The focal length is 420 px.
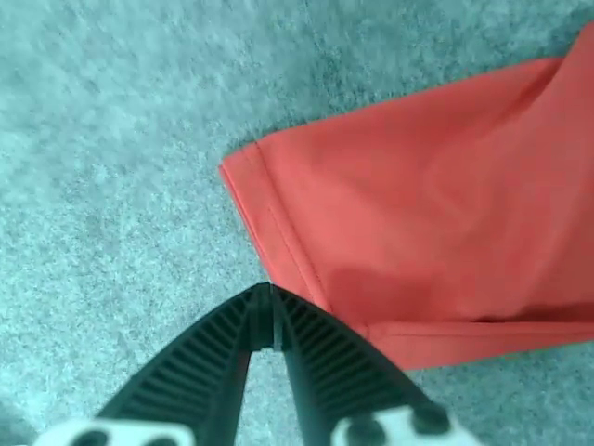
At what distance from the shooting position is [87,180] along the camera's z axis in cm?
19.7

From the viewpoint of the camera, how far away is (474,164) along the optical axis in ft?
0.61

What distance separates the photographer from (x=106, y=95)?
188mm

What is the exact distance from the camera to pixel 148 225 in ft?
0.66

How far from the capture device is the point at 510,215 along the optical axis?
0.628 ft

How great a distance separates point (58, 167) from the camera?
0.20 meters

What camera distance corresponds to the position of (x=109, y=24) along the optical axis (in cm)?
18.1

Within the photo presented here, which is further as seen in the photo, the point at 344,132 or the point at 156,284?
the point at 156,284

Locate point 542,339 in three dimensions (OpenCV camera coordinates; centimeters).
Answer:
(11.9, 5.6, 20.2)

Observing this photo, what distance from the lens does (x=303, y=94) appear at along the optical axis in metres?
0.18

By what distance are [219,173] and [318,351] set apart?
0.12 meters

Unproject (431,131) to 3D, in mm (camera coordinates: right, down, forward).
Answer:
(59, -40, 181)

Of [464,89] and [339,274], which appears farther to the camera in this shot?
[339,274]

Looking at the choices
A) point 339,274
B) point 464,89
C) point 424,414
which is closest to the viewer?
point 424,414

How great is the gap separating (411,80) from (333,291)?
10.2 cm

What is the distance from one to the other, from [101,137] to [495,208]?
0.18 m

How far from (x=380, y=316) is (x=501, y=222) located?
2.80 inches

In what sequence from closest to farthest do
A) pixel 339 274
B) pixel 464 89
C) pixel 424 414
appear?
pixel 424 414 → pixel 464 89 → pixel 339 274

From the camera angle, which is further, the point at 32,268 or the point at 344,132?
the point at 32,268

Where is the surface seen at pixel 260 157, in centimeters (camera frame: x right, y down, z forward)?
(-1.5, -2.9, 18.3)

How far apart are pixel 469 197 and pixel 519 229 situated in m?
0.03

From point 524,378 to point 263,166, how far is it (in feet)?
0.56

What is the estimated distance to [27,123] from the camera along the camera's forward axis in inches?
7.55
